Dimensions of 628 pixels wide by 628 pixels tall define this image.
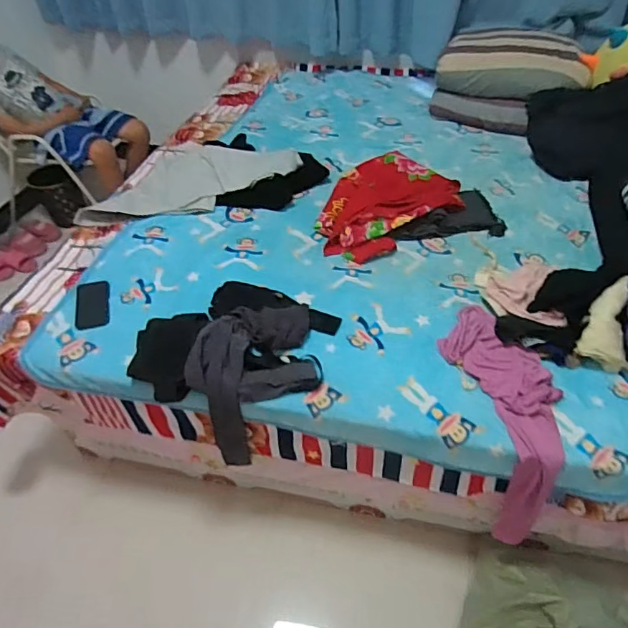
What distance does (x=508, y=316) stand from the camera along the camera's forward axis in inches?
47.17

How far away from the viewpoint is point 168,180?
1.78 metres

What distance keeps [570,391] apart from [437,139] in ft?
3.92

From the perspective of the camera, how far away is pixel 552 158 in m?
1.79

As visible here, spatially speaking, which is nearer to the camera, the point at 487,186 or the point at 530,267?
the point at 530,267

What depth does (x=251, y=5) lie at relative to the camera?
2.41 meters

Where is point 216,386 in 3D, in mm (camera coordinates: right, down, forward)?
(-218, 167, 1144)

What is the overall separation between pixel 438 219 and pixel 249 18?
154.9 centimetres

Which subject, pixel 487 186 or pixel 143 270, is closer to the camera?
pixel 143 270

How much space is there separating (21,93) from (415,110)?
177.6 cm

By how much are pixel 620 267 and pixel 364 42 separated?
63.32 inches

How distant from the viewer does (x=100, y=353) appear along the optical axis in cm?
128.4

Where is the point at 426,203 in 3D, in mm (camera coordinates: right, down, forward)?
(342, -329, 1509)

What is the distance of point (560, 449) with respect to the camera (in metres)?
0.99

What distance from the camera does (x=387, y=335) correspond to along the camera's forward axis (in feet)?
4.05

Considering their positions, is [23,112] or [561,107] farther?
[23,112]

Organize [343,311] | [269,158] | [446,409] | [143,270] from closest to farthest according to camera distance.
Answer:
1. [446,409]
2. [343,311]
3. [143,270]
4. [269,158]

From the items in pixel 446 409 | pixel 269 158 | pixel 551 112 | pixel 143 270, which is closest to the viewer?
pixel 446 409

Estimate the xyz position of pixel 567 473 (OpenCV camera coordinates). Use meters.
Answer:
(0.538, 0.338, 0.985)

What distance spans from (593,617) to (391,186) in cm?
133.5

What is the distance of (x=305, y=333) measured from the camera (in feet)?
4.04

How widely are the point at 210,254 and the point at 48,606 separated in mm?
1488

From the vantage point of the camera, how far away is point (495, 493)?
113.9cm
